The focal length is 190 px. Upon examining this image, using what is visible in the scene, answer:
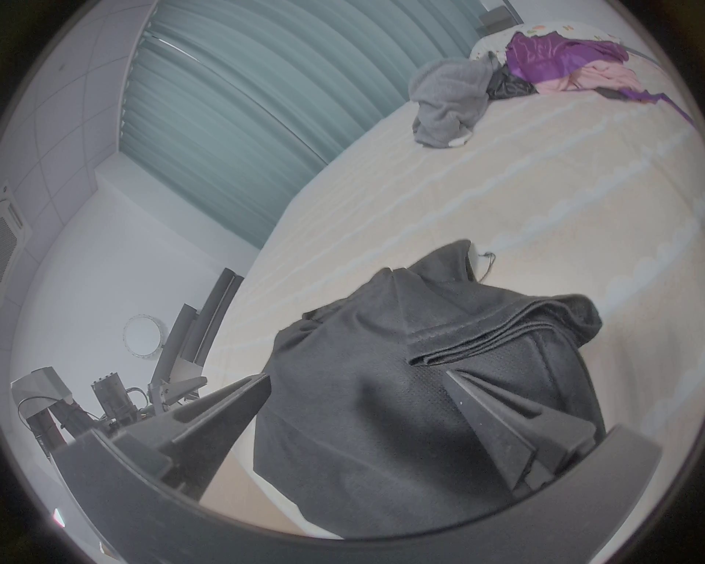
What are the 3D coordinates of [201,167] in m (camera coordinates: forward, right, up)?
(1.465, -1.566, 1.189)

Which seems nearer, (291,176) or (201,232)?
(291,176)

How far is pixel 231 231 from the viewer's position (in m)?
2.221

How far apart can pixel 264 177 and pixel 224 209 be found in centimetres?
77.5

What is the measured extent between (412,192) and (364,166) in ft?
1.070

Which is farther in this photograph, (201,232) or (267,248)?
(201,232)

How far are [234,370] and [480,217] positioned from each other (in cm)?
54.0

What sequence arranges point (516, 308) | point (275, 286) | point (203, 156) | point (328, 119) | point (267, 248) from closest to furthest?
point (516, 308) < point (275, 286) < point (267, 248) < point (328, 119) < point (203, 156)

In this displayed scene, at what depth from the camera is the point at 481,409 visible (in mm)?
56

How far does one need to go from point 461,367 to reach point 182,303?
8.762 feet

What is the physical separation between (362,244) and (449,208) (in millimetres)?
126

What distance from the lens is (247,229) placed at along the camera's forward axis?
2.140m

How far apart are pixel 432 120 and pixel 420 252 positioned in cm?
22.3

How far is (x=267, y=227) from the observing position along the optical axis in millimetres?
2088

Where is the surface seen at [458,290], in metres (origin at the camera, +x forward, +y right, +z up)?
(0.116, 0.071, -0.006)

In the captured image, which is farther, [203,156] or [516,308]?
[203,156]

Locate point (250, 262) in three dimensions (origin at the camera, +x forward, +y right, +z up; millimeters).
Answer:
(2343, -1341, 267)

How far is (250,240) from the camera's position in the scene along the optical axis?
230.0 centimetres

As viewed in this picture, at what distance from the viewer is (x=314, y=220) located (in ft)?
1.719

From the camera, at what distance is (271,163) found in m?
1.438

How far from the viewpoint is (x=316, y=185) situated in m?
0.948

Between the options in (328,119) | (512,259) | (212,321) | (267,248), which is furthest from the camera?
(212,321)

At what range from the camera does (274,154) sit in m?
1.366
